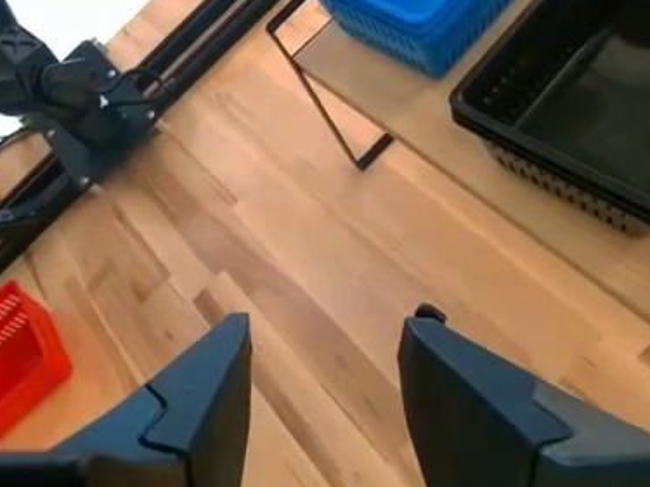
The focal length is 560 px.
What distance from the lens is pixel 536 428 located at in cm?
6.6

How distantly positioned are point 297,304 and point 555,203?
25.1cm

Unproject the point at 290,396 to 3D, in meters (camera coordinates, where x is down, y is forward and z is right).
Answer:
(0.127, 0.468, -0.030)

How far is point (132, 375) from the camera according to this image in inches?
20.61

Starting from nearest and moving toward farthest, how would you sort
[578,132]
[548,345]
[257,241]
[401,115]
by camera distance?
[578,132] → [401,115] → [548,345] → [257,241]

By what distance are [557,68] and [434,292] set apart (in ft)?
0.67

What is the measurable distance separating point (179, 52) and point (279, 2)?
135 mm

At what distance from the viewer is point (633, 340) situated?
1.357 feet

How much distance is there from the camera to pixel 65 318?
577 millimetres

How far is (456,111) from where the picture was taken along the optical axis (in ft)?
0.92

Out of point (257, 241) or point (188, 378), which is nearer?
point (188, 378)

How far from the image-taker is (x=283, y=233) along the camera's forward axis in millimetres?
533

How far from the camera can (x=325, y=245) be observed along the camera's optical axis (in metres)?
0.52

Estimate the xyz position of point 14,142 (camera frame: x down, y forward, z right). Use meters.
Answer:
(-0.136, 0.716, -0.418)

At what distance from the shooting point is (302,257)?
517mm

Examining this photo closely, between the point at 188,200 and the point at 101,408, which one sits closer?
the point at 101,408

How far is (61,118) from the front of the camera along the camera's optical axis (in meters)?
0.58

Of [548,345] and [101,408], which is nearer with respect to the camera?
[548,345]

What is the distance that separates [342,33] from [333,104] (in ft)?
0.54

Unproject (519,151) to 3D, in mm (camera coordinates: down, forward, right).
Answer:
(-43, 270, 90)

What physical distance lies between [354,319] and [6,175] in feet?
1.69

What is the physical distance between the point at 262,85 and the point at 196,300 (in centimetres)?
25.1

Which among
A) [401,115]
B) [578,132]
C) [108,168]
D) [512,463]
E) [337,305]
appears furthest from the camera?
[108,168]
